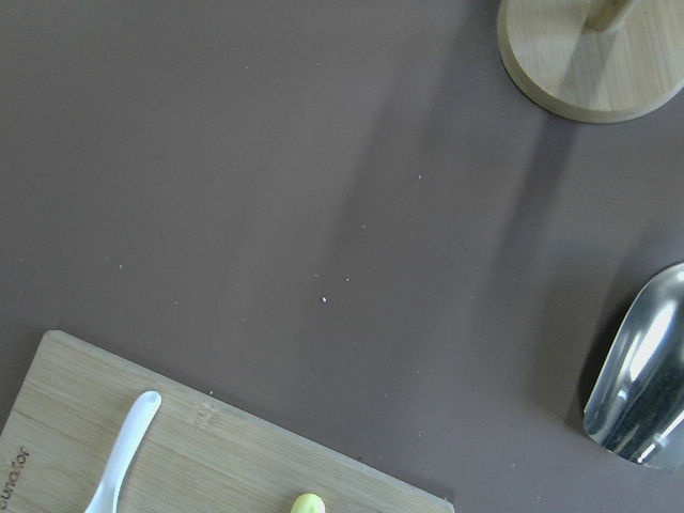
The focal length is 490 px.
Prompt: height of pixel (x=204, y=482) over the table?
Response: 1.7cm

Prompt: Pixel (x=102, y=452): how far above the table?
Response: 1.8cm

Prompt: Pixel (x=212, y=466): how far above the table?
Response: 1.7cm

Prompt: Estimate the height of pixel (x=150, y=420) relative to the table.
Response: 1.9cm

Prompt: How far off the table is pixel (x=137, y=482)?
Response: 1.8cm

